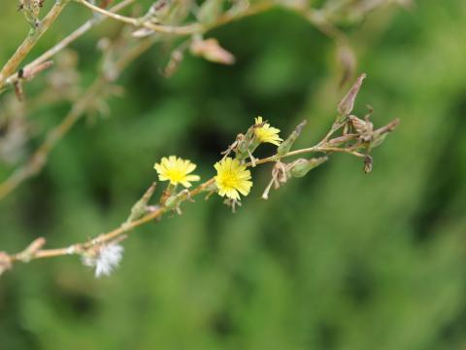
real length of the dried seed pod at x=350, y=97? Approx. 0.4 in.
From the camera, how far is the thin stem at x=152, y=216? Approx. 10.2 in.
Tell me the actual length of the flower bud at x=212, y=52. Approx. 0.6 in.
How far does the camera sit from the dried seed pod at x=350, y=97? Approx. 9.9 in.
